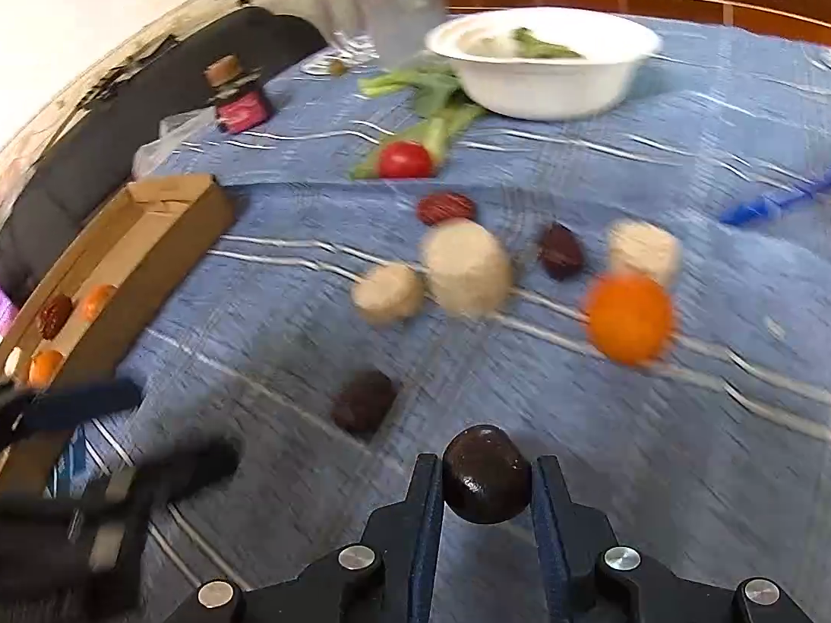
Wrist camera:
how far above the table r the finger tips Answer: 0.7 inches
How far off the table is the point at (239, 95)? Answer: 1.7 inches
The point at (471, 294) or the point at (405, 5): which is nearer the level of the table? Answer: the point at (471, 294)
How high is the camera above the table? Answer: 5.6 inches
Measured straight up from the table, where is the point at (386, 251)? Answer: 0.0 inches
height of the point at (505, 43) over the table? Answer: 1.4 inches
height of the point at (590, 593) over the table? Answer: 2.2 inches
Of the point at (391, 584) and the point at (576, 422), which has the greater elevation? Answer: the point at (391, 584)
